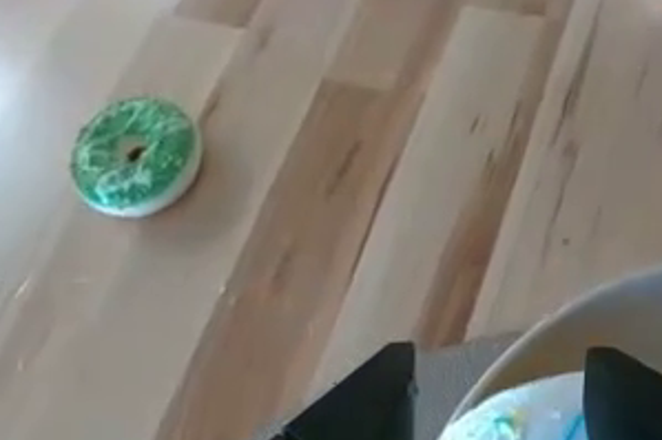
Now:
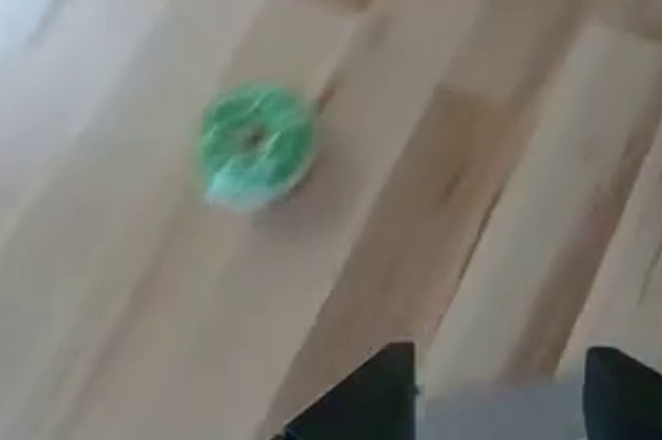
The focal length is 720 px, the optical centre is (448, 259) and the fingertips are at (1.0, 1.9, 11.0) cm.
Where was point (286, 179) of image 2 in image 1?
[171, 186]
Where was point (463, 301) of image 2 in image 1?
[364, 279]
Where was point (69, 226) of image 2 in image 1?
out of view
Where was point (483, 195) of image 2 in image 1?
[375, 177]
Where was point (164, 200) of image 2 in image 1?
[46, 219]
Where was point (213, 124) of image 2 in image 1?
[91, 139]
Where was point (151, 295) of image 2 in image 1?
[36, 315]
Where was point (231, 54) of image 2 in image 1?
[115, 83]
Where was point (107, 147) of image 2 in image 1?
out of view
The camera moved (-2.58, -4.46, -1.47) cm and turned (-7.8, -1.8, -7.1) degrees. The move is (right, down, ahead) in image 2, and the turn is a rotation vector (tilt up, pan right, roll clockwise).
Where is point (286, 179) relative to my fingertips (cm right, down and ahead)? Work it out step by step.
Same point in image 1: (171, 186)
Lens distortion: small
With the camera's turn undone = (171, 186) rotated by (7.8, 1.8, 7.1) degrees = (207, 53)
Disparity in y = 53 − 179 = -126 px
Pixels from centre = 53 − 259 = -206 px
Depth = (focal length × move down − pixels from centre × move ahead) / disparity = (720 × (-4.46) − (-206) × (-1.47)) / (-126) = (-3211.2 − 302.82) / (-126) = -3514.02 / (-126) = 27.9 cm
Right of the camera = (x − centre x) × depth / focal length = (286 − 448) × 27.9 / 720 = -6.3 cm
Down from the camera = (y − centre y) × depth / focal length = (179 − 259) × 27.9 / 720 = -3.1 cm
From the fingertips = (right, down, depth) − fingertips = (-6.3, -3.1, 27.9) − (1.0, 1.9, 11.0) = (-7.3, -5.0, 16.9) cm
Would closing now pinch that exact spot? no
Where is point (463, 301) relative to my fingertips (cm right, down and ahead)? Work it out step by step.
Same point in image 1: (364, 279)
Lens distortion: small
With the camera's turn undone = (364, 279) rotated by (7.8, 1.8, 7.1) degrees = (391, 172)
Disparity in y = 172 − 301 = -129 px
Pixels from centre = 172 − 259 = -87 px
Depth = (focal length × move down − pixels from centre × move ahead) / disparity = (720 × (-4.46) − (-87) × (-1.47)) / (-129) = (-3211.2 − 127.89) / (-129) = -3339.09 / (-129) = 25.9 cm
Right of the camera = (x − centre x) × depth / focal length = (463 − 448) × 25.9 / 720 = 0.5 cm
Down from the camera = (y − centre y) × depth / focal length = (301 − 259) × 25.9 / 720 = 1.5 cm
From the fingertips = (right, down, depth) − fingertips = (0.5, 1.5, 25.9) − (1.0, 1.9, 11.0) = (-0.5, -0.4, 14.9) cm
Would closing now pinch that exact spot? no
